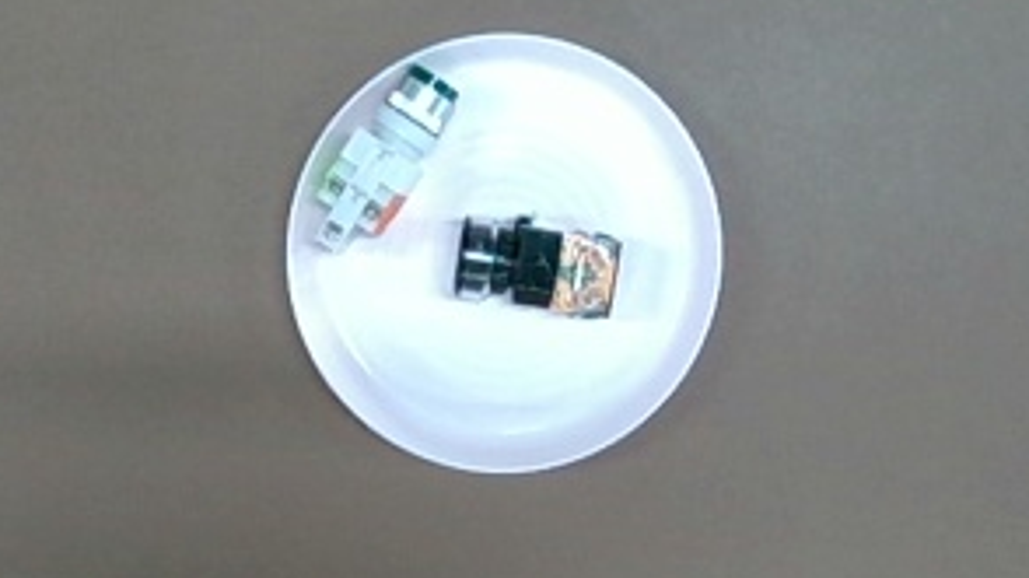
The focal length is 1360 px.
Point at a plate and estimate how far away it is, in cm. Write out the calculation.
Pixel: (481, 387)
Opposite edges: (504, 36), (504, 471)
Size in the image = 471 - 36 = 435 px
True size ≈ 18.3 cm
Depth = focal length · true size / size in the image = 1360 · 18.3 / 435 = 57.2 cm
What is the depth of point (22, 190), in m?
0.60
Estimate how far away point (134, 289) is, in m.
0.60
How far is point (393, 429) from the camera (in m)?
0.59
